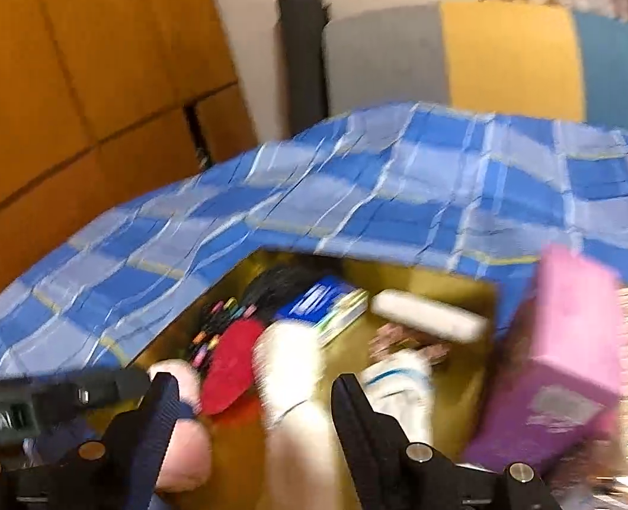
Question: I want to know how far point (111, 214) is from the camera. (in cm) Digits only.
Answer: 81.0

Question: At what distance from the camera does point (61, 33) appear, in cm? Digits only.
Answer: 69.7

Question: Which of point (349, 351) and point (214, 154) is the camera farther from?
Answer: point (214, 154)

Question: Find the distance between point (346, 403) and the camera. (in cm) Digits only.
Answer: 10.1

